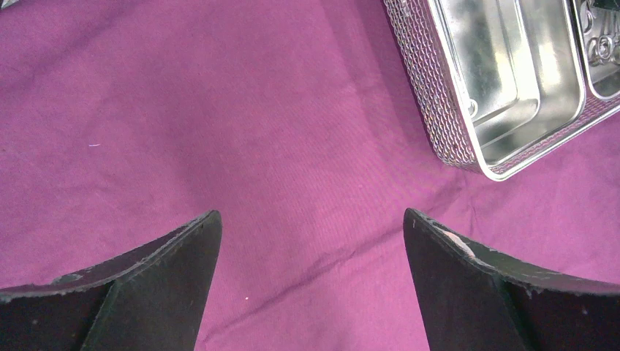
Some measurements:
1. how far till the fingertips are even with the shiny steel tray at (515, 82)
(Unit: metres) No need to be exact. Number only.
0.22
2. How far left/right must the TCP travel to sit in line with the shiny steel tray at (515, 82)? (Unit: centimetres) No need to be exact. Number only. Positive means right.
23
